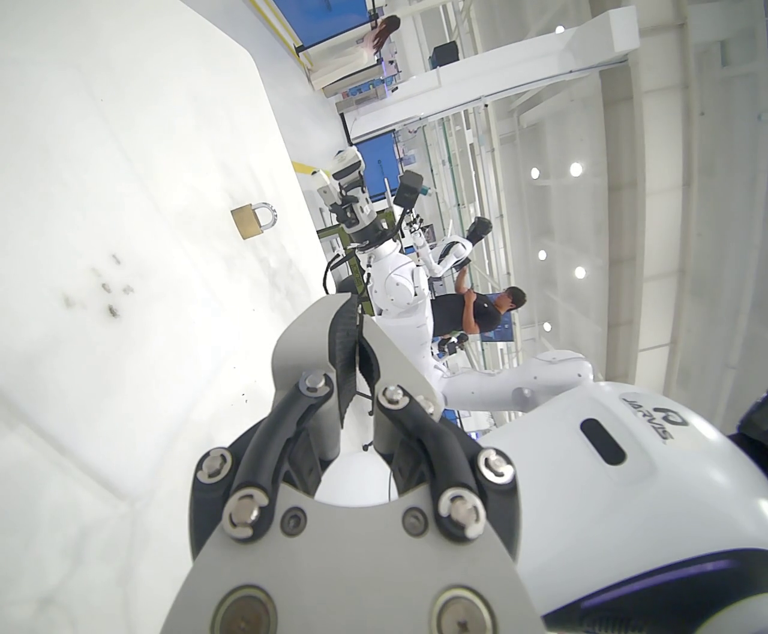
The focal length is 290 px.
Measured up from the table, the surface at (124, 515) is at 0.0cm.
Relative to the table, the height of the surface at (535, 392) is 40.9cm.
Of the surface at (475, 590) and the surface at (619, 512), the surface at (475, 590) is lower.
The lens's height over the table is 23.2cm.
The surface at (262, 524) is 19.2cm above the table.
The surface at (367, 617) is 21.3cm above the table.
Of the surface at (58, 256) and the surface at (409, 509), the surface at (58, 256) is lower.
